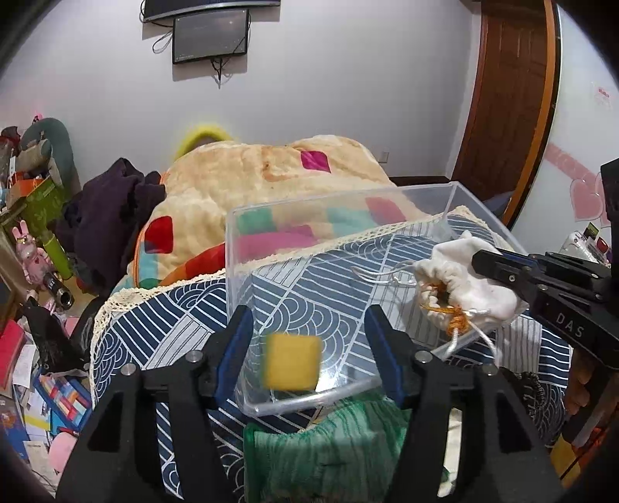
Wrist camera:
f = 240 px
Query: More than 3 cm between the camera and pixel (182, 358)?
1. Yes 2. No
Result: 1
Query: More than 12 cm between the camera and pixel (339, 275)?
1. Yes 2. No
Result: 1
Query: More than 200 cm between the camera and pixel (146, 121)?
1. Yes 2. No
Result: 2
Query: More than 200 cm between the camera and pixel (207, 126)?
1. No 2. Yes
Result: 1
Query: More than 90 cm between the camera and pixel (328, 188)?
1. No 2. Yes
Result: 1
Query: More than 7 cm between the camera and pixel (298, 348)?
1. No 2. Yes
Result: 2
